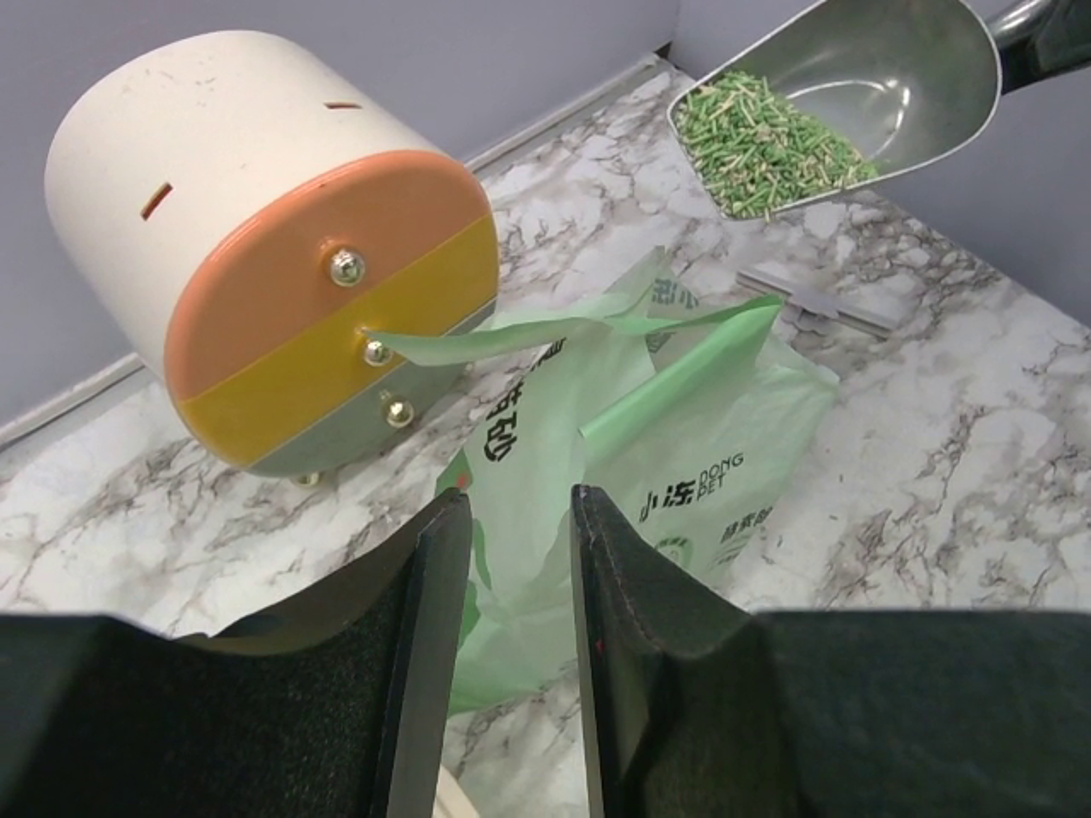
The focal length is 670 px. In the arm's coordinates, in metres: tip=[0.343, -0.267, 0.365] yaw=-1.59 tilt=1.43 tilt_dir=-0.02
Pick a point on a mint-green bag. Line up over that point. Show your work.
Mint-green bag: at (665, 401)
Spot straight below the gripper: (529, 719)
Offset right in the picture ≈ 0.048 m
Offset up in the picture ≈ 0.061 m
Picture right, in the arm's axes = (cos(yaw), sin(yaw)) = (cos(-1.59), sin(-1.59)) = (-0.019, -1.000)
Picture up, in the arm's axes = (-sin(yaw), cos(yaw)) = (1.000, -0.019)
Move = offset right * picture right + offset up * picture up = 0.048 * (-0.019, -1.000) + 0.061 * (1.000, -0.019) = (0.060, -0.049) m
Target = tip + move = (0.343, -0.267) + (0.060, -0.049) = (0.403, -0.316) m
Length of the move = sqrt(0.060^2 + (-0.049)^2) = 0.077 m
Lined up before the move (within 0.02 m)? 0.077 >= 0.02, so no
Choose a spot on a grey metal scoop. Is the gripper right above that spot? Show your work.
Grey metal scoop: at (907, 77)
Spot straight below the gripper: (529, 719)
Offset right in the picture ≈ 0.166 m
Offset up in the picture ≈ 0.217 m
Picture right, in the arm's axes = (cos(yaw), sin(yaw)) = (cos(-1.59), sin(-1.59)) = (-0.019, -1.000)
Picture up, in the arm's axes = (-sin(yaw), cos(yaw)) = (1.000, -0.019)
Move = offset right * picture right + offset up * picture up = 0.166 * (-0.019, -1.000) + 0.217 * (1.000, -0.019) = (0.214, -0.170) m
Target = tip + move = (0.343, -0.267) + (0.214, -0.170) = (0.557, -0.437) m
Length of the move = sqrt(0.214^2 + (-0.170)^2) = 0.273 m
Lined up (within 0.02 m)? 0.273 >= 0.02, so no
